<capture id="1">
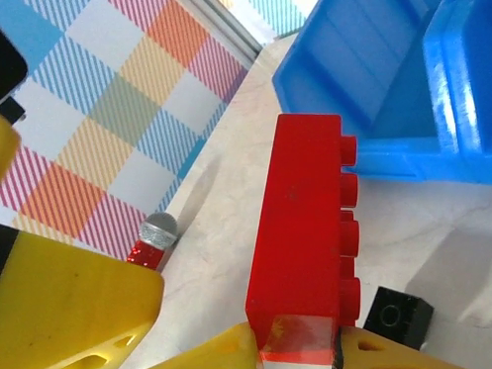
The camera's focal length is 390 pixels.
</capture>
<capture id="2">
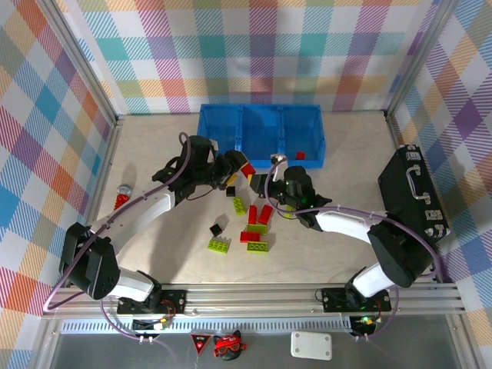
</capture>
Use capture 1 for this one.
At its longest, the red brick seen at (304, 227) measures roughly 6.9 centimetres.
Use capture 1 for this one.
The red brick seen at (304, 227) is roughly 2.6 centimetres across.
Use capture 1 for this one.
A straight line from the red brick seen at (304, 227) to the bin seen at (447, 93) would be 15.6 centimetres long.
